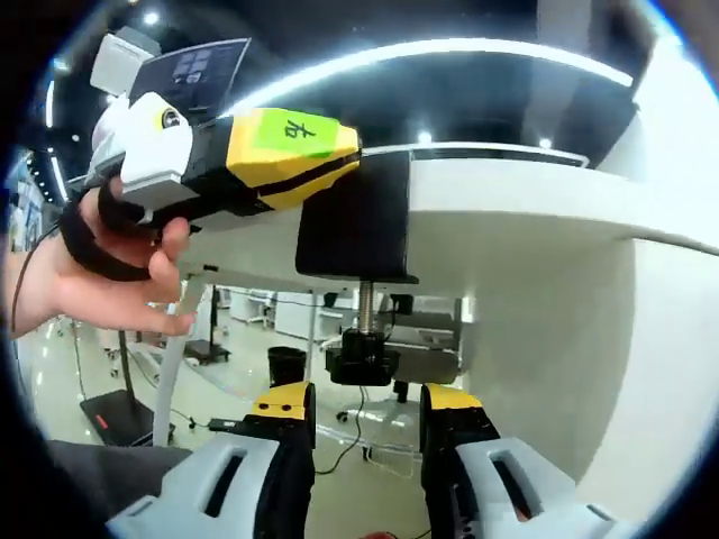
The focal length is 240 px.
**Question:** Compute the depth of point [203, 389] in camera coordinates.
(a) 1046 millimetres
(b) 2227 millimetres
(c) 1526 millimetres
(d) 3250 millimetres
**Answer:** a

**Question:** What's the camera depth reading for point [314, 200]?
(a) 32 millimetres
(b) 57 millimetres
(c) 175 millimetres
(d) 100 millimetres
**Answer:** d

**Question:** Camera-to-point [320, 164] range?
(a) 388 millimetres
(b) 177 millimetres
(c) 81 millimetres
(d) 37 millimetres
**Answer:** c

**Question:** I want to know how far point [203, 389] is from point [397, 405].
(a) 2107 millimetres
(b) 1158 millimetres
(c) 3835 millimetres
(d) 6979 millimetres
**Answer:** b

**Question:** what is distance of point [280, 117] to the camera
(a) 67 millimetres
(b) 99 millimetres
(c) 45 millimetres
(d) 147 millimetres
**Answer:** a

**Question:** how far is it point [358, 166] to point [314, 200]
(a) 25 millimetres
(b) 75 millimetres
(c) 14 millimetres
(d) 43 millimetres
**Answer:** a

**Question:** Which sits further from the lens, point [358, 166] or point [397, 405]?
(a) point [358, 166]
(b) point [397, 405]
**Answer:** b

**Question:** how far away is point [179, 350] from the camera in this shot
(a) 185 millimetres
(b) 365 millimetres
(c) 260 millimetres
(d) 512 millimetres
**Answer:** d

